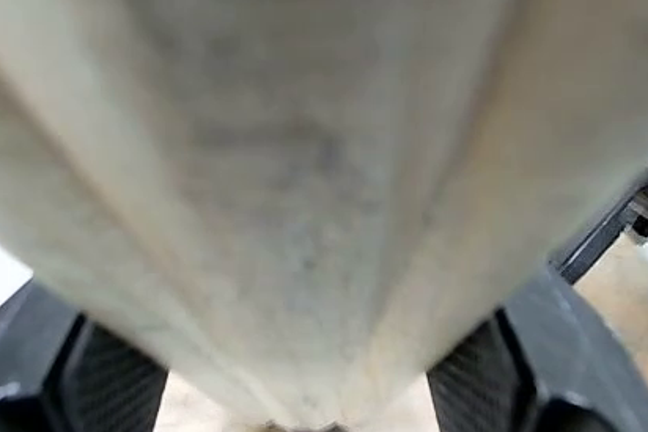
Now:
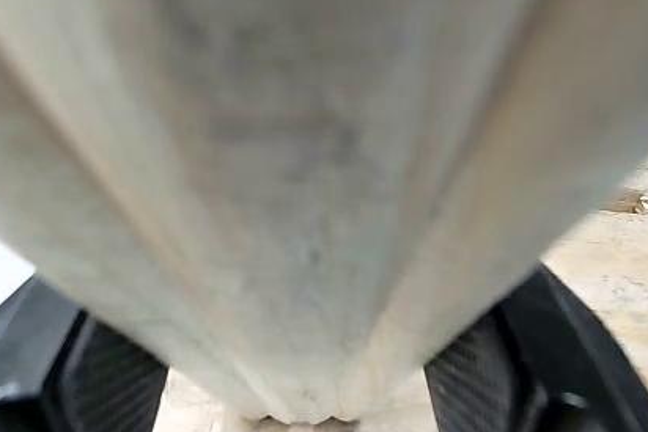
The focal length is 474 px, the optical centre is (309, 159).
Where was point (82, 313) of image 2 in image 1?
on the gripper
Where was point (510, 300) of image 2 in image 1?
on the gripper
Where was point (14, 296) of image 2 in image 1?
on the gripper
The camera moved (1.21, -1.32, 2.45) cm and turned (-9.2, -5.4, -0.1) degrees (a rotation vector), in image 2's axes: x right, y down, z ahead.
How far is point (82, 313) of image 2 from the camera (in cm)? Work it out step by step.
In image 1: it moves with the camera, so can't triangulate
Estimated depth ≈ 6.0 cm
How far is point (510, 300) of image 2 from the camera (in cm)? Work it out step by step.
In image 1: it moves with the camera, so can't triangulate
Estimated depth ≈ 6.3 cm
